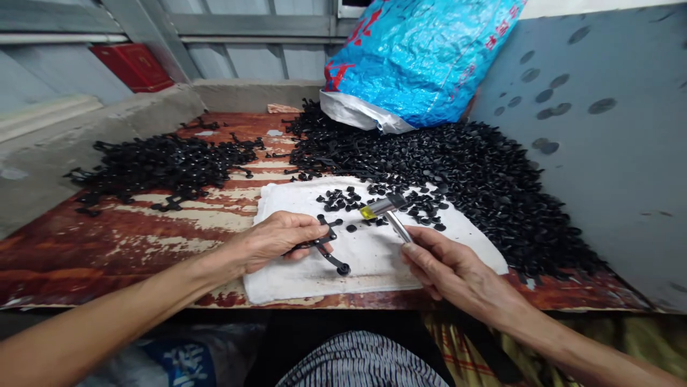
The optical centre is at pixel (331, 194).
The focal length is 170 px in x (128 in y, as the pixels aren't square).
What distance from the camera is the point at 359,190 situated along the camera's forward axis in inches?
12.94

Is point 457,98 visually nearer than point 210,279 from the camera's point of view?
No

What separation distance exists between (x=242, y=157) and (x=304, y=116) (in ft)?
1.10

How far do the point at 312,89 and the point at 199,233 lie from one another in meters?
0.74

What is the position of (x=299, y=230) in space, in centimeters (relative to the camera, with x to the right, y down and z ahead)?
(-3.5, 5.2, 18.3)

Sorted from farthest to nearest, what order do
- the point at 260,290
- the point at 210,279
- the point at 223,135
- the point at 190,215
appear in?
the point at 223,135 > the point at 190,215 > the point at 260,290 > the point at 210,279

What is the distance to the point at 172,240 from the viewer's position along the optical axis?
27.3 centimetres

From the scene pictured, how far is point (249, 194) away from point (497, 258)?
435 millimetres

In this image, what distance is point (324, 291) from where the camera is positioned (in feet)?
0.69

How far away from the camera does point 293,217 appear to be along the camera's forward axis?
205 millimetres

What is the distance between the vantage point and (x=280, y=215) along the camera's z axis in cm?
19.5

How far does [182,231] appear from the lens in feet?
0.93

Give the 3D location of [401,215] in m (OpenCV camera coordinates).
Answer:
(0.120, 0.047, 0.289)

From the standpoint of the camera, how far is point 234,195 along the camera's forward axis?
13.62 inches

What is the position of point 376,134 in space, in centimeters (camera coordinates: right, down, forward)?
(12.1, -21.4, 44.6)

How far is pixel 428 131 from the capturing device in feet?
1.46

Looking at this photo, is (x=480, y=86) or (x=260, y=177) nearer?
(x=260, y=177)

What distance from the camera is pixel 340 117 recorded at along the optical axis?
40.3cm

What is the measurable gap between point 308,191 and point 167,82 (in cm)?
74.7

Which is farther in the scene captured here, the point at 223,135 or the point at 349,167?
the point at 223,135

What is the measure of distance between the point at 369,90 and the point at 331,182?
299 mm

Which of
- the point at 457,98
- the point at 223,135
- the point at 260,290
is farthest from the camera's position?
the point at 223,135

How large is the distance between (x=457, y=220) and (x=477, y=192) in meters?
0.09
